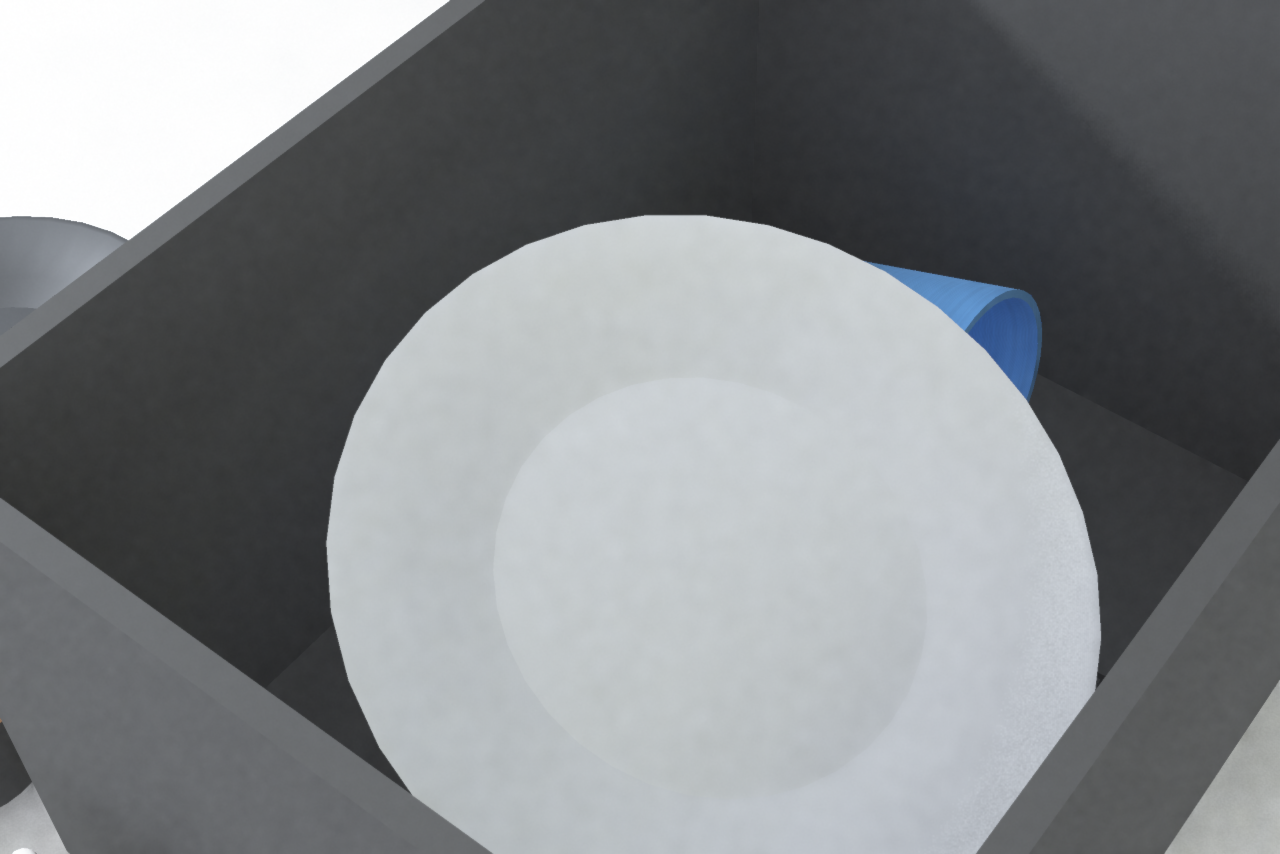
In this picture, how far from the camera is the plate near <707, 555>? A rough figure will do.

Roughly 62 cm.

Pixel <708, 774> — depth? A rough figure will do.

Roughly 59 cm.

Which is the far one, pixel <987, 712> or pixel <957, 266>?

Pixel <957, 266>.

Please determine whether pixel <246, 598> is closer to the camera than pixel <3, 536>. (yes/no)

No.

